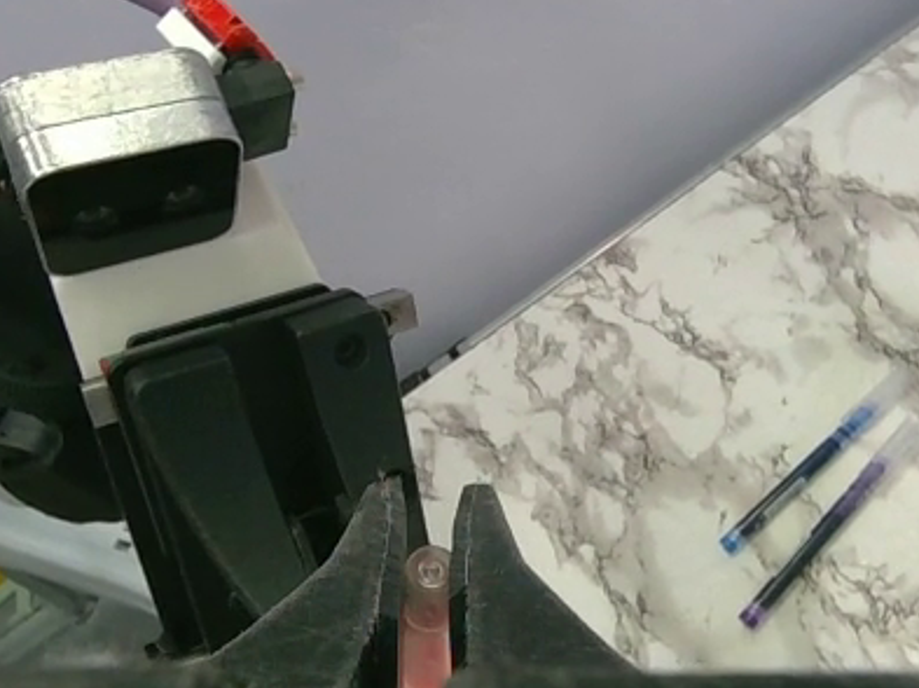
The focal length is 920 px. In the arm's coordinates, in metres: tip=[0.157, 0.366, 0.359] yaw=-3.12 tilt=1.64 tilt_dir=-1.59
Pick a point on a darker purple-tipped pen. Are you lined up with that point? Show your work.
Darker purple-tipped pen: pixel (826, 532)
Where the gripper would land if lowered straight down: below the image
Offset right in the image ≈ 0.034 m
Offset up in the image ≈ 0.193 m
Image right, in the arm's axes = (cos(yaw), sin(yaw)) = (cos(-3.12), sin(-3.12)) = (-1.000, -0.022)
Image up, in the arm's axes = (-sin(yaw), cos(yaw)) = (0.022, -1.000)
Move = offset right × image right + offset up × image up = 0.034 × (-1.000, -0.022) + 0.193 × (0.022, -1.000) = (-0.030, -0.194) m
New position = tip + move = (0.157, 0.366) + (-0.030, -0.194) = (0.127, 0.172) m
Length of the move = √((-0.030)² + (-0.194)²) = 0.196 m
Lined up (within 0.02 m)? 0.196 ≥ 0.02, so no
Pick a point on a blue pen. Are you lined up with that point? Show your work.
Blue pen: pixel (800, 471)
Where the gripper would land if lowered straight down: below the image
Offset right in the image ≈ 0.031 m
Offset up in the image ≈ 0.233 m
Image right, in the arm's axes = (cos(yaw), sin(yaw)) = (cos(-3.12), sin(-3.12)) = (-1.000, -0.022)
Image up, in the arm's axes = (-sin(yaw), cos(yaw)) = (0.022, -1.000)
Move = offset right × image right + offset up × image up = 0.031 × (-1.000, -0.022) + 0.233 × (0.022, -1.000) = (-0.026, -0.234) m
New position = tip + move = (0.157, 0.366) + (-0.026, -0.234) = (0.131, 0.132) m
Length of the move = √((-0.026)² + (-0.234)²) = 0.235 m
Lined up (within 0.02 m)? 0.235 ≥ 0.02, so no
